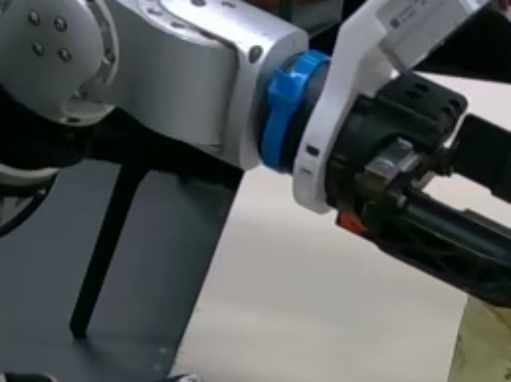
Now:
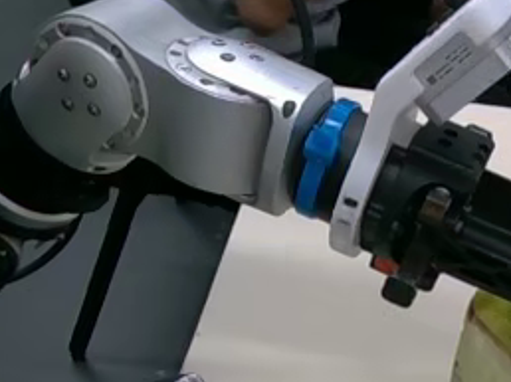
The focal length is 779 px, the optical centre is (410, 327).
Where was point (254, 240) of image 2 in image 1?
[255, 216]
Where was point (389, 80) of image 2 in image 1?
moved
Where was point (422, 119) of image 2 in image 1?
moved
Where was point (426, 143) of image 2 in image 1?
moved
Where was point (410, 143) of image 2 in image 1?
moved
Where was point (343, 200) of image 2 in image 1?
moved
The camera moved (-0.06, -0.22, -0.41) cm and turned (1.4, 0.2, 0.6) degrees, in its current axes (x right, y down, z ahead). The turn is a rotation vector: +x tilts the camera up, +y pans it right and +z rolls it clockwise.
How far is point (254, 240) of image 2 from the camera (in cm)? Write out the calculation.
Match in image 1: (255, 216)
Lens distortion: small
With the camera's turn undone = (255, 216) rotated by (-1.4, -0.2, -0.6) degrees = (252, 237)
Shift in y = 237 - 240 = -3 px, too small to triangulate
Depth ≈ 53.8 cm
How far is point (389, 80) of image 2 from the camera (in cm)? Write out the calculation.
Match in image 1: it moved, so can't triangulate
Depth ≈ 28.5 cm
